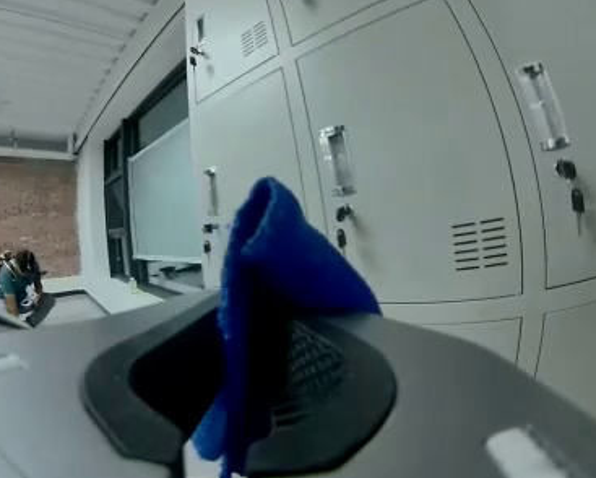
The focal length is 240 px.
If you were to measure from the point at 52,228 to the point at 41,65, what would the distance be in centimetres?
242.8

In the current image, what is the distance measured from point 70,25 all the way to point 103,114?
116.1cm

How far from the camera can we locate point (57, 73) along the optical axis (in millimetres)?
1309

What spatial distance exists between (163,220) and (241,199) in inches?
75.99

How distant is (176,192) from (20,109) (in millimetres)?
2506

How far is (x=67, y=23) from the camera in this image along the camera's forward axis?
2.867ft

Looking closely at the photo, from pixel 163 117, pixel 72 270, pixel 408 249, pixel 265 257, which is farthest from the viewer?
pixel 72 270

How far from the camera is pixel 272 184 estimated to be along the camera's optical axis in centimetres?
8.4

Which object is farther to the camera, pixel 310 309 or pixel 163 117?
pixel 163 117

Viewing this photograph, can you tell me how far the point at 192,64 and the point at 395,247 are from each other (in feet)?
2.059

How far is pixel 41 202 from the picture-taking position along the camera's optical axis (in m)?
2.364

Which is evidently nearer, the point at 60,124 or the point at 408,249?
the point at 408,249

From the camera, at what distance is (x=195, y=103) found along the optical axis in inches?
19.56

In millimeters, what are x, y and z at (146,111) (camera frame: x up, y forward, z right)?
(1340, 2063, -1619)

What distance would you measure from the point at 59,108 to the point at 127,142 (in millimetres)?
1097

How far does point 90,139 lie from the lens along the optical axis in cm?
239.8

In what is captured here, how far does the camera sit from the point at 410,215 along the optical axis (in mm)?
331

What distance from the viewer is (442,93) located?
0.905 ft

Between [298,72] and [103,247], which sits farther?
[103,247]

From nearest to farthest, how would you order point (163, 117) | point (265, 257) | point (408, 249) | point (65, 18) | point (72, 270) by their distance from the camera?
1. point (265, 257)
2. point (408, 249)
3. point (65, 18)
4. point (163, 117)
5. point (72, 270)

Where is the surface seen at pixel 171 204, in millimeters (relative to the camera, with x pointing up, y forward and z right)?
(274, 1949, -1105)

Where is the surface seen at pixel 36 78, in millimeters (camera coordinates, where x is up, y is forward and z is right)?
(1471, 1212, -2593)

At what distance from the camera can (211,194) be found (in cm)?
50.8
